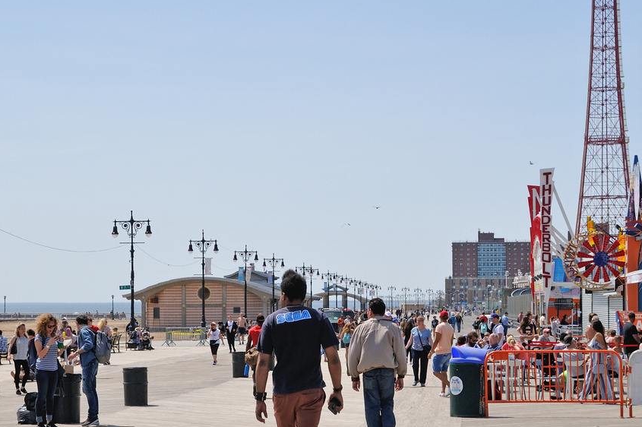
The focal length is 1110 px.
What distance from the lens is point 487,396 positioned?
18.7m

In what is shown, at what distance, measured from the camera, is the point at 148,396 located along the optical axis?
71.6 feet

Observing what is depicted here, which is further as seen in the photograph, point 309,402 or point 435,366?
point 435,366

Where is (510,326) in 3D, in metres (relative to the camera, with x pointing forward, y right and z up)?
(57.47, 9.82, -5.87)

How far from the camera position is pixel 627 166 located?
63469mm

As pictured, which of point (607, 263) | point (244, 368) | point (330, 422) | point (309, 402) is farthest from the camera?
point (607, 263)

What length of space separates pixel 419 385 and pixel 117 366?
13.9 meters

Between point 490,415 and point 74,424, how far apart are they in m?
6.46

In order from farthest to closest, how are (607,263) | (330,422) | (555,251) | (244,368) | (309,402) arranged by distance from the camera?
(555,251)
(607,263)
(244,368)
(330,422)
(309,402)

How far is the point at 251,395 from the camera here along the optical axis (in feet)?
72.7

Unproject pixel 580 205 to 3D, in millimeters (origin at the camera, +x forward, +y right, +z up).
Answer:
(64764, 15069, 446)

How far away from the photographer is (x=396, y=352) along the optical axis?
43.2ft

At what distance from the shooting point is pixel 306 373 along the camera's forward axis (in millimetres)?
8555

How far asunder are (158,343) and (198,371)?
107 feet

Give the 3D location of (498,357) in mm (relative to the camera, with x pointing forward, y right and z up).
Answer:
(19411, 3123, -2532)

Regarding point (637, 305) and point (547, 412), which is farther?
point (637, 305)

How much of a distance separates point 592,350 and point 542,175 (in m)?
41.4

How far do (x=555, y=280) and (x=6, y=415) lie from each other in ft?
128

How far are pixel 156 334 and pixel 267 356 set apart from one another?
7035 centimetres

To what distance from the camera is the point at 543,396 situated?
779 inches

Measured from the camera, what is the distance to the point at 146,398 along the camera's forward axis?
19.4 m

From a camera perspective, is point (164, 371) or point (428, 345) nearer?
point (428, 345)

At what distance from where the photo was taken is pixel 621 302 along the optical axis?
43.0m
